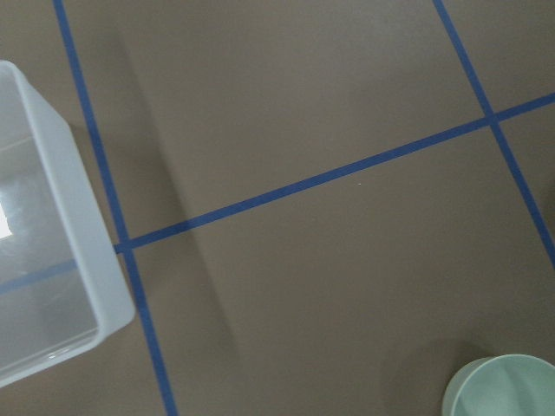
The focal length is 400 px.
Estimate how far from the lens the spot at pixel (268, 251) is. 15.7 inches
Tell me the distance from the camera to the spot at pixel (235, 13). 17.4 inches
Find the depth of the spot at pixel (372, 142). 16.6 inches
